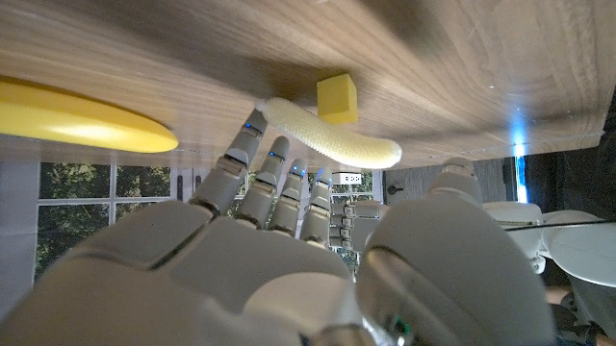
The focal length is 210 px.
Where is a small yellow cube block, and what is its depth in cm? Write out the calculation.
Location: (338, 98)
Opposite edges: (317, 98), (357, 98)
Span in pixels = 357 − 317 = 40 px
Real span ≈ 2.9 cm
Distance = focal length × real span ÷ span in pixels = 210 × 2.9 ÷ 40 = 15.2 cm
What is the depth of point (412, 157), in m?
0.58
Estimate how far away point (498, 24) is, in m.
0.12
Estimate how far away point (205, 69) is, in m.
0.15
